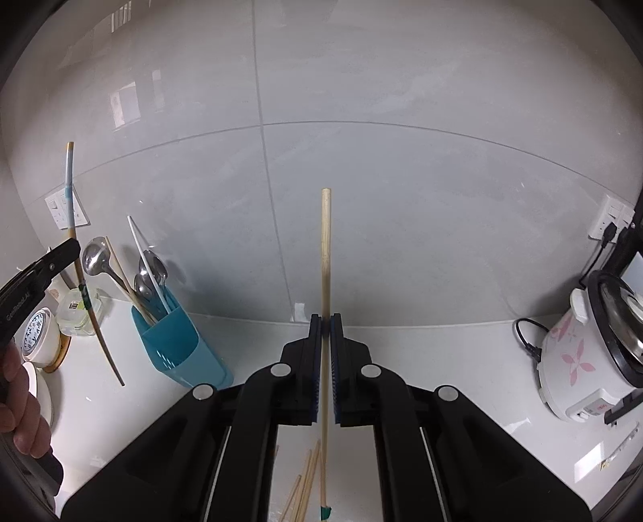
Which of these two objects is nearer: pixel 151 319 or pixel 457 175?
pixel 457 175

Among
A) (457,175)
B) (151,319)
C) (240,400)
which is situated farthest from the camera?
(151,319)

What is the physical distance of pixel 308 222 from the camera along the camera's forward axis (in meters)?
0.285

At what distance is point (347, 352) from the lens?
0.094 metres

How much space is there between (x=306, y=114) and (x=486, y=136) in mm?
184

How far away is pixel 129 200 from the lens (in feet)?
0.875

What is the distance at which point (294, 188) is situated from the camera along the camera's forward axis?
0.257m

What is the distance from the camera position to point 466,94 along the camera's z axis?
167 mm

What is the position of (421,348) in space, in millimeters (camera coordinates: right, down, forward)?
(163, 152, 391)

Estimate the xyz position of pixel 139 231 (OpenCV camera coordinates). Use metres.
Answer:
(-0.296, -0.047, 0.306)

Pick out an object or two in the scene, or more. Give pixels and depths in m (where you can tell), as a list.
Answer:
- steel ladle (93,257)
- white counter (442,353): 0.379 m
- white rice cooker (582,353)

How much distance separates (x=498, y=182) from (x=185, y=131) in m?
0.353

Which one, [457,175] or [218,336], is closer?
[457,175]

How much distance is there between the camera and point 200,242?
31.6cm

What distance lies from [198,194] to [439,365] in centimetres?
44.3

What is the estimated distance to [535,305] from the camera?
0.375 meters

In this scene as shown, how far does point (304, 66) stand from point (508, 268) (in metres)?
0.381

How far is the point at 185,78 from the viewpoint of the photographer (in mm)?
167
